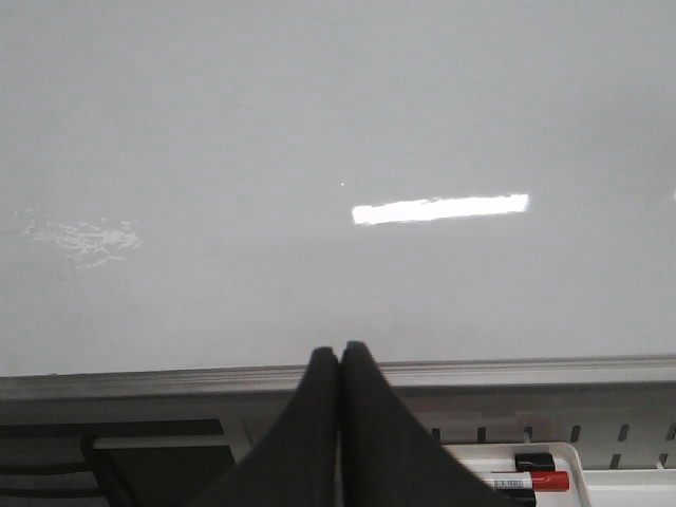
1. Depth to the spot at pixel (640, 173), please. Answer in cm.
35.0 centimeters
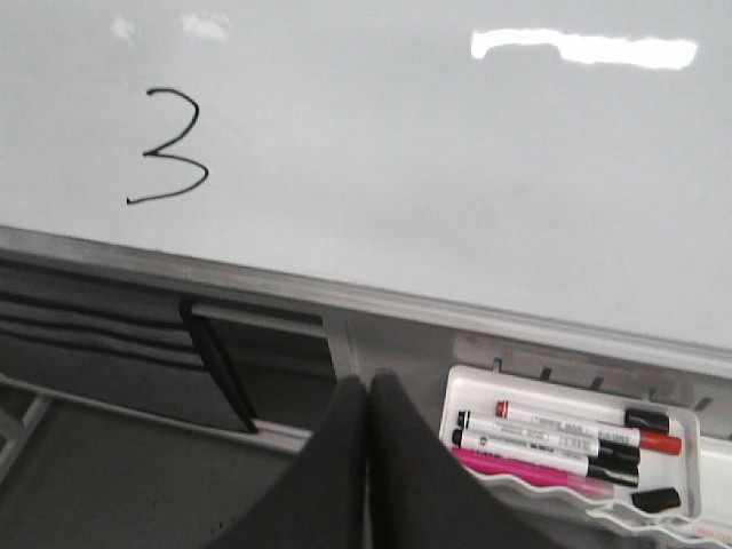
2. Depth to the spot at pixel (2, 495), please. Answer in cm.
115.1 centimeters
